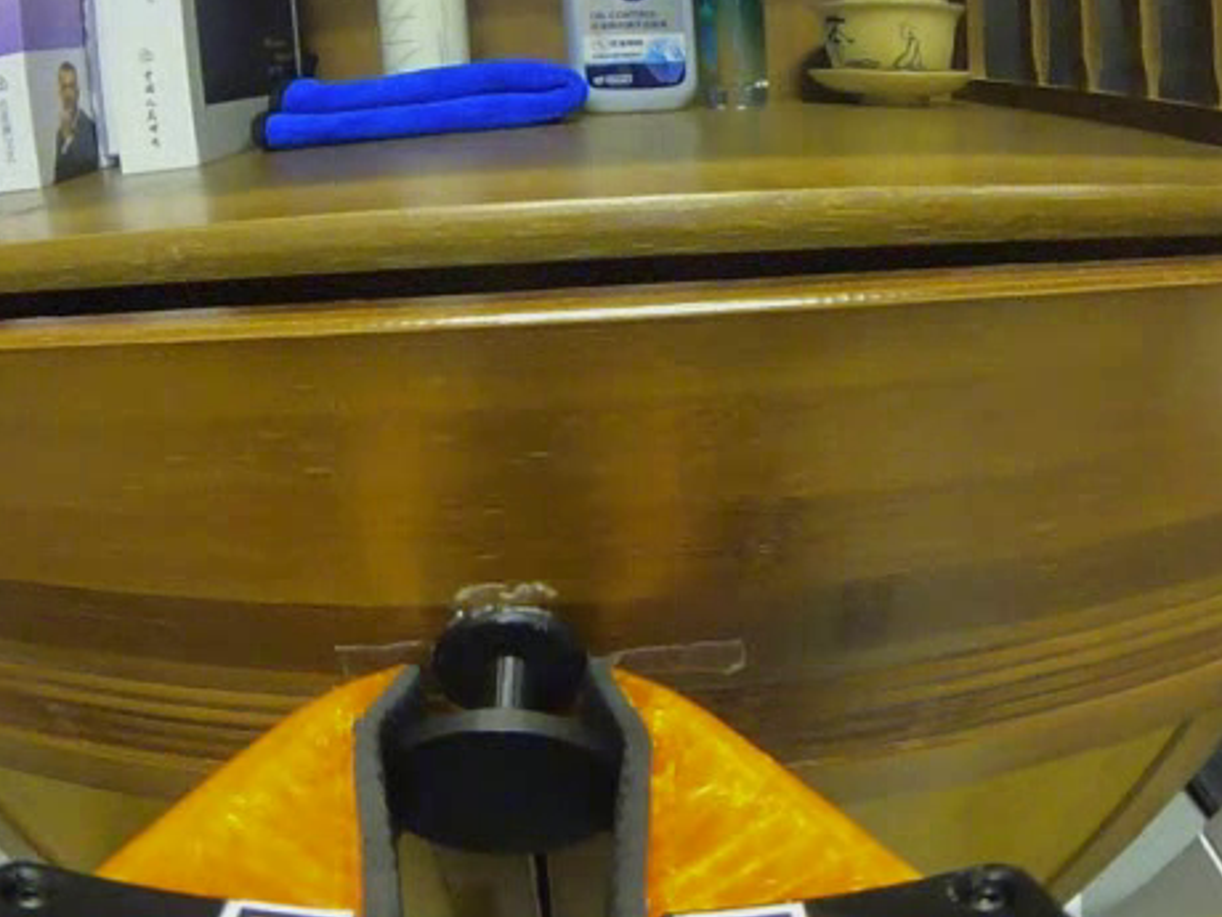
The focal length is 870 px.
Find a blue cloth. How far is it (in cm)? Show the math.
Position in the image: (498, 94)
Endpoints: (262, 117), (584, 85)
Size in the image = sqrt((584 - 262)^2 + (117 - 85)^2) = 324 px
True size ≈ 13.5 cm
Depth = focal length * true size / size in the image = 870 * 13.5 / 324 = 36.2 cm
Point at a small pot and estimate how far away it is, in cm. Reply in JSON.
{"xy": [888, 27], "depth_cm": 38.0}
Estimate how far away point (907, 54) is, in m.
0.383
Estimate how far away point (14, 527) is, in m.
0.158
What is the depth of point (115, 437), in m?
0.149
